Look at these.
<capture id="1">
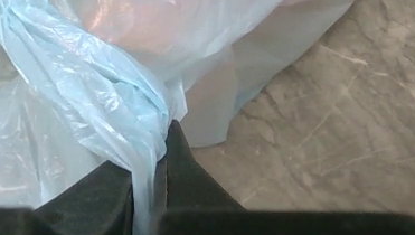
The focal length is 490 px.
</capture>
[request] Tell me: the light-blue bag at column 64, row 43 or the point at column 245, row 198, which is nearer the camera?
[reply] the light-blue bag at column 64, row 43
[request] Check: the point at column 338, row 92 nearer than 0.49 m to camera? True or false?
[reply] true
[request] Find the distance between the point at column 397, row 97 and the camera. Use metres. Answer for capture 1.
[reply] about 0.314 m
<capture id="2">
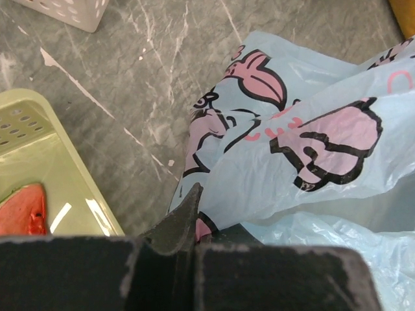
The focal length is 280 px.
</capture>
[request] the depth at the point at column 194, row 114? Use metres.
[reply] about 0.317 m
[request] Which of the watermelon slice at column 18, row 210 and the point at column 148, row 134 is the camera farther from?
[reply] the point at column 148, row 134
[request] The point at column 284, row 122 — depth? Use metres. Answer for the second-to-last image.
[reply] about 0.308 m
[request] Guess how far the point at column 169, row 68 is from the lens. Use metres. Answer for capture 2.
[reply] about 0.321 m
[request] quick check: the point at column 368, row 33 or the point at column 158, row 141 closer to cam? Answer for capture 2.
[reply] the point at column 158, row 141
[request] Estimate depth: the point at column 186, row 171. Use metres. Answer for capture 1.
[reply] about 0.100 m
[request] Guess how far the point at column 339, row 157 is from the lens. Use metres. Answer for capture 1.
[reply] about 0.314 m
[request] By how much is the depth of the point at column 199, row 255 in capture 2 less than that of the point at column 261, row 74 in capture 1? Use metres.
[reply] 0.253 m
